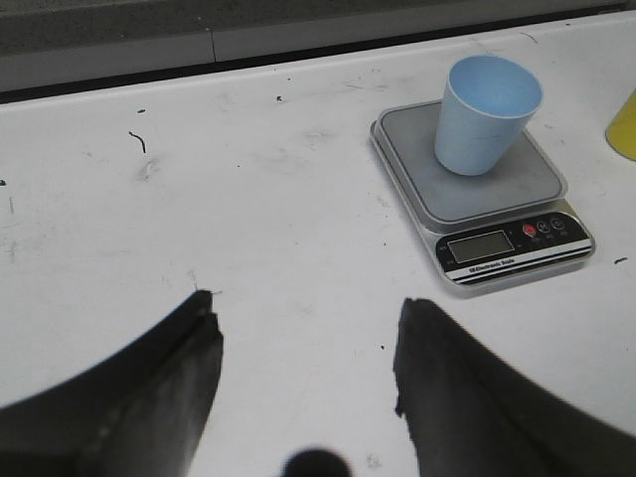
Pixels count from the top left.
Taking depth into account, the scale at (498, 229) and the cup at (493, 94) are 11.7 cm apart.
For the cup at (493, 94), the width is 7.1 cm.
